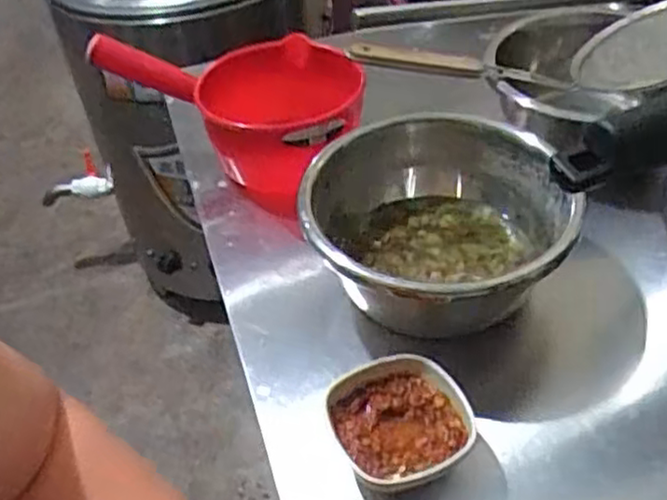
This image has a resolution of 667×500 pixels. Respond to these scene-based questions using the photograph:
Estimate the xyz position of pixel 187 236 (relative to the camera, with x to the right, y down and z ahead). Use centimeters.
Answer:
(-31.2, -2.9, 153.3)

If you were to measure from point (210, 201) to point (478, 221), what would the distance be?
0.302m

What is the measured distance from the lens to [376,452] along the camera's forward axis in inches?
20.50

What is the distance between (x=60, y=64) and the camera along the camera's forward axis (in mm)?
2665

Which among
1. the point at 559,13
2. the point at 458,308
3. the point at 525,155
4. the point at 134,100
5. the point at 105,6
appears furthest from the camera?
the point at 134,100

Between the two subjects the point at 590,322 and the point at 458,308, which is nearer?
the point at 458,308

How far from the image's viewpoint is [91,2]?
1.145 m

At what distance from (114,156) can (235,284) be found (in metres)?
0.922

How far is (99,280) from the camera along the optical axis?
1.815 meters

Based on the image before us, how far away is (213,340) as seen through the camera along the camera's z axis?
5.515 ft

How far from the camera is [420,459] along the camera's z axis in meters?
0.518

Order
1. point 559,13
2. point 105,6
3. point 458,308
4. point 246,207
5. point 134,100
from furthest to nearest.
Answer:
point 134,100
point 105,6
point 559,13
point 246,207
point 458,308

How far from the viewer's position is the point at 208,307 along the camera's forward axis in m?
1.667

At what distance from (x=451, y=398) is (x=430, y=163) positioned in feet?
0.845

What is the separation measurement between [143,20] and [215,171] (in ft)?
1.459

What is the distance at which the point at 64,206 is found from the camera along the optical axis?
205.8 cm

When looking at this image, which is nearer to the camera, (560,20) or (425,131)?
(425,131)

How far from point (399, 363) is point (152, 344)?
1244 mm

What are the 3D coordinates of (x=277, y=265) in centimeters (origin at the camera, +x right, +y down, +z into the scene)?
(-5.4, 1.5, 69.2)

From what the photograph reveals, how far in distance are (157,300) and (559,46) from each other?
118.3 cm

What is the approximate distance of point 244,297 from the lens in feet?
2.222

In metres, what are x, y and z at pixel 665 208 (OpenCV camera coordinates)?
(0.313, -0.039, 0.688)
